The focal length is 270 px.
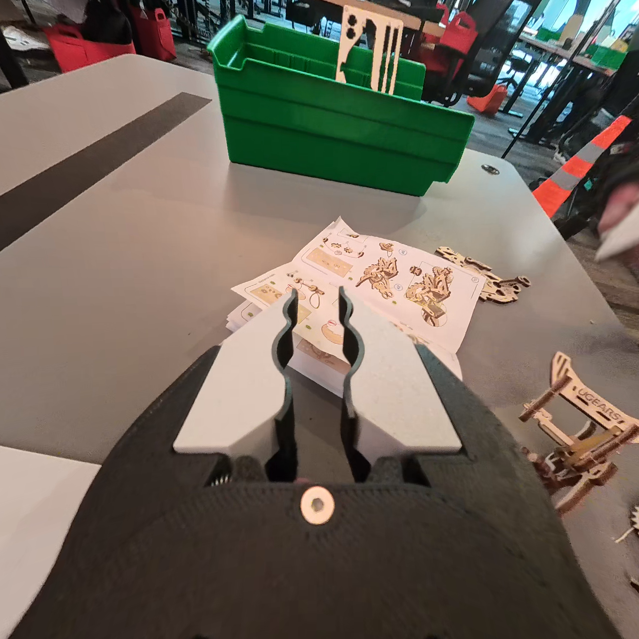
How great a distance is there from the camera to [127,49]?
1.766 meters

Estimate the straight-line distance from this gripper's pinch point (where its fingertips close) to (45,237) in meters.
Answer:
0.231

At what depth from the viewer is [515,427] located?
196mm

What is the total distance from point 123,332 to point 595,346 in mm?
413

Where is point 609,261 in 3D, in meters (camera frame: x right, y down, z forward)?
(2.067, -0.417, 1.913)

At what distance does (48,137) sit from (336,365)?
397mm

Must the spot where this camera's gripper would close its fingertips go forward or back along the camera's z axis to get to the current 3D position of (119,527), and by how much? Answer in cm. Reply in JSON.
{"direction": "back", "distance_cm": 10.2}

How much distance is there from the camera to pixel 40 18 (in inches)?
91.14

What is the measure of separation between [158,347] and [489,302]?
0.980ft

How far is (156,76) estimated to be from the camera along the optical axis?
45.0cm

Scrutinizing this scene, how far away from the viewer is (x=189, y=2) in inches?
108.31

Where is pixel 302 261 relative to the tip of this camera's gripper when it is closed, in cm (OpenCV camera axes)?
(-1.6, -3.8, 9.7)

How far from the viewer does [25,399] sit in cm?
14.7

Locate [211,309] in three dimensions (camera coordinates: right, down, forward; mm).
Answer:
(-82, -7, 204)

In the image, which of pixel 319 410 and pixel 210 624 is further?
pixel 319 410

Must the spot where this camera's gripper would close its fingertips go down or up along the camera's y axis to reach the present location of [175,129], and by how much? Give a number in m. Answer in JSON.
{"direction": "up", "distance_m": 0.236}

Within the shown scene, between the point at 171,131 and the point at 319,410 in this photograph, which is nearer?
the point at 319,410

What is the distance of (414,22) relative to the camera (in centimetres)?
111.7

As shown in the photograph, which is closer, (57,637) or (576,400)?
(57,637)

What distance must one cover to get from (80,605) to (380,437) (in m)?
0.058

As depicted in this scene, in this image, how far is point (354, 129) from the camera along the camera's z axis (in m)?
0.301

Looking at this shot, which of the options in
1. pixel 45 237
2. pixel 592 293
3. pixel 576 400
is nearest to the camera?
pixel 576 400

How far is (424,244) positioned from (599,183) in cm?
248.9

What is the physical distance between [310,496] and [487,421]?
0.048 metres

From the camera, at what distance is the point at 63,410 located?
0.147 metres

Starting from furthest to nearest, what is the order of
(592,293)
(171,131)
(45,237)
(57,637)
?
(171,131)
(592,293)
(45,237)
(57,637)

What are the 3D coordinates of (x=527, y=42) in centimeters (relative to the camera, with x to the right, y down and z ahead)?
(246.8, -328.9, 317.9)
